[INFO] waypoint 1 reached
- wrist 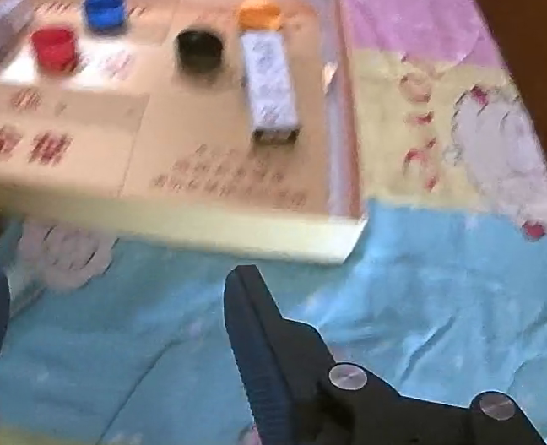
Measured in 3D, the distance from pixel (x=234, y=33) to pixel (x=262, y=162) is 4.3 in.
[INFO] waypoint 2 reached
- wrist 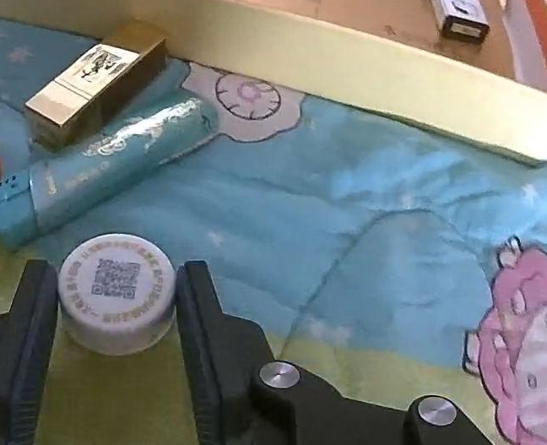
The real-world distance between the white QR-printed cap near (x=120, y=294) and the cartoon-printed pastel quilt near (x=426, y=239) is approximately 3.9 in.
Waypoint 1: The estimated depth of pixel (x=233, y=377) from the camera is 8.1 in.
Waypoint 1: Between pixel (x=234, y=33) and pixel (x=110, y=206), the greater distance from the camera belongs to pixel (x=234, y=33).
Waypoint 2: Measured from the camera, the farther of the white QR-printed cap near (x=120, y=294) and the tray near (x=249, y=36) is the tray.
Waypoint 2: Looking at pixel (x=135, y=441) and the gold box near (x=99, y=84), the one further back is the gold box near (x=99, y=84).
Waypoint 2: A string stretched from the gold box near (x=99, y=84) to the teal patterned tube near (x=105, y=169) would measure 1.3 in.
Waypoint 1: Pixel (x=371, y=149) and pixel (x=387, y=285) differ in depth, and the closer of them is pixel (x=387, y=285).
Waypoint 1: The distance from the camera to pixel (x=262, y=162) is 10.5 in.
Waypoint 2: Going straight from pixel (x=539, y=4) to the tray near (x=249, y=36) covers 6.2 in.
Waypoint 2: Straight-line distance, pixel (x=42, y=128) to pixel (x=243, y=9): 3.2 in.
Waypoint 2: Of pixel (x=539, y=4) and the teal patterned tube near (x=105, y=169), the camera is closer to the teal patterned tube near (x=105, y=169).
